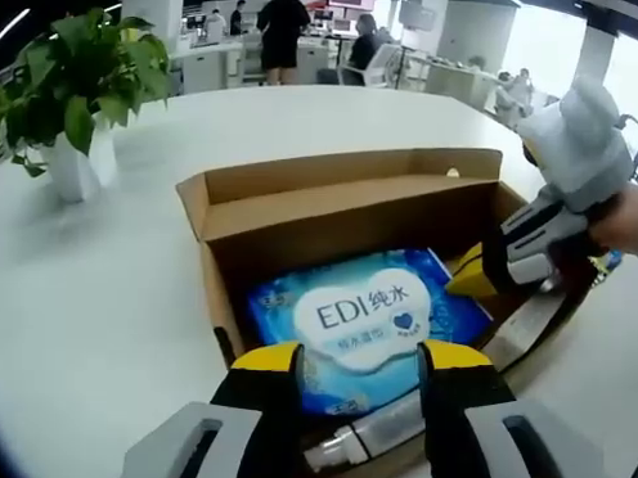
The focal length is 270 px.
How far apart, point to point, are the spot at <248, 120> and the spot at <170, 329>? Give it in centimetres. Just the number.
48.4
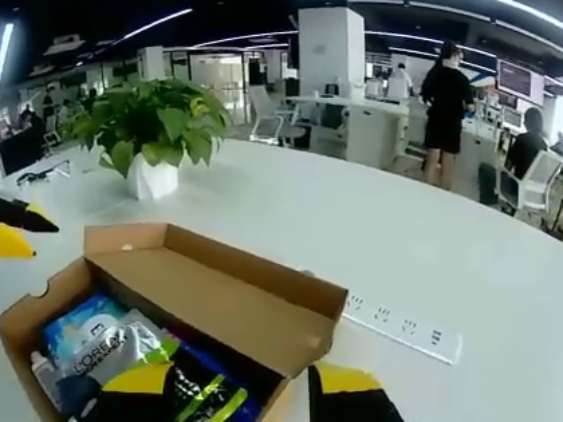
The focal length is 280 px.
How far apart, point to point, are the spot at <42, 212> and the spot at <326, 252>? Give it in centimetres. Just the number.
41.8
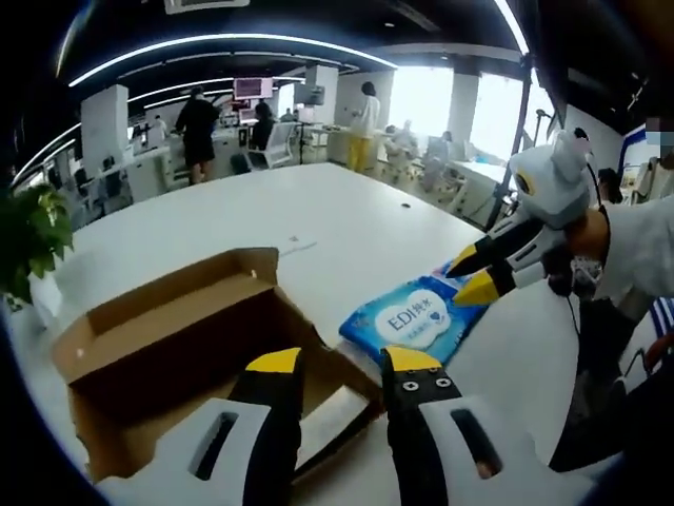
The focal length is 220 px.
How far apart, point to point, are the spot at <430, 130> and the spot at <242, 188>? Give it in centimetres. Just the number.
463.7
